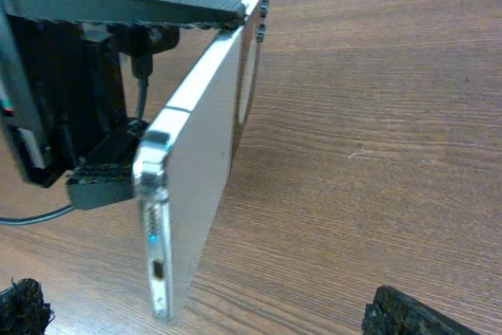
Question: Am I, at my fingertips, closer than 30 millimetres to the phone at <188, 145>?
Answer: No.

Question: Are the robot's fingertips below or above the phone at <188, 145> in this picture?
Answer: Below.

